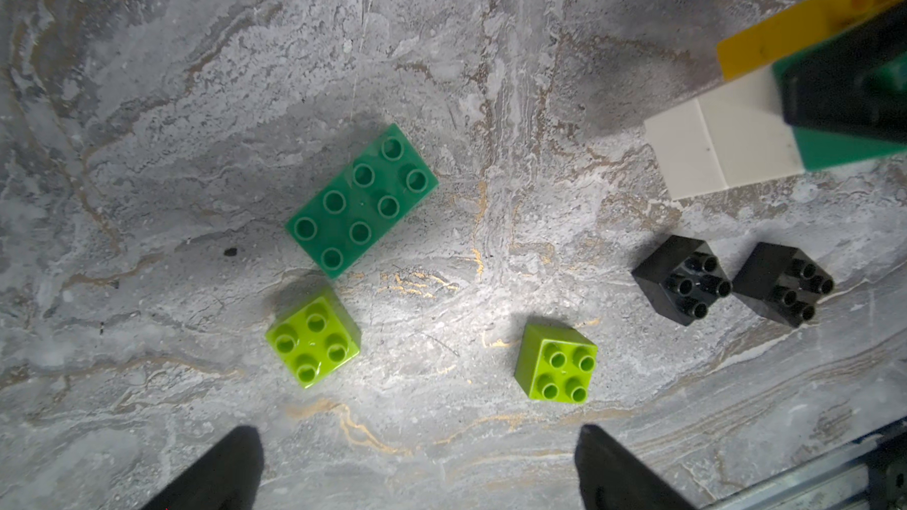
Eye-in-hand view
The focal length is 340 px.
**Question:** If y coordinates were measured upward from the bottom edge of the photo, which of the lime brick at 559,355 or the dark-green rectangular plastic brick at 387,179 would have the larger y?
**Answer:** the dark-green rectangular plastic brick

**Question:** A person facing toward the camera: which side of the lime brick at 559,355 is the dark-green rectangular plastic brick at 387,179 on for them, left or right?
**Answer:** right

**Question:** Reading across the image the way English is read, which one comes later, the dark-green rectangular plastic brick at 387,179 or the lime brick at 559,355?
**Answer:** the lime brick

